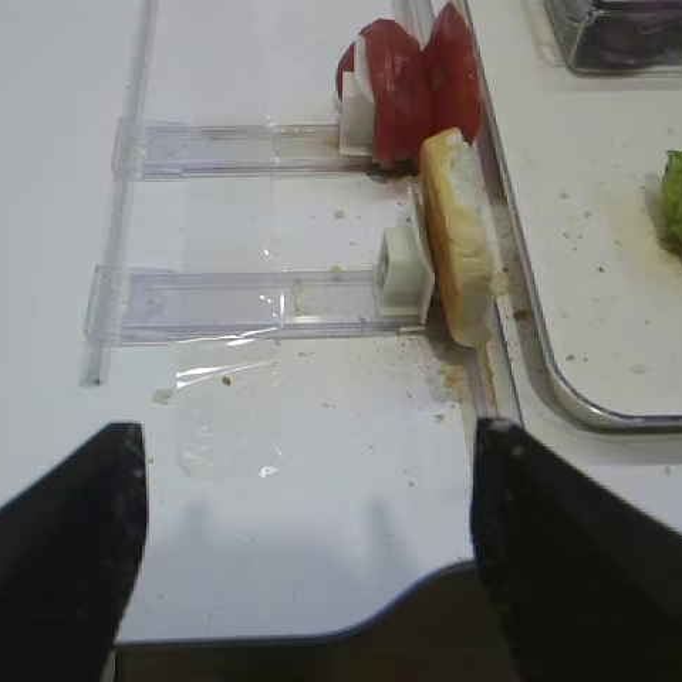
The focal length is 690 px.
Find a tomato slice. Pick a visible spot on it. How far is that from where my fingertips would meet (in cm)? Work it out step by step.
Where the fingertips would meet: at (311, 468), depth ≈ 12.1 cm
Tomato slice: at (451, 64), depth ≈ 34.0 cm
Forward = object depth - fingertip depth = 34.0 - 12.1 = 21.9 cm
Right of the fingertips ≈ 7.0 cm
Down from the fingertips ≈ -14.6 cm
Distance = √(forward² + right² + down²) = √(21.9² + 7.0² + (-14.6)²) = 27.2 cm
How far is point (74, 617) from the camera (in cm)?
8.7
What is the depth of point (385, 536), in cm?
27.0
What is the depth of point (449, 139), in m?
0.266
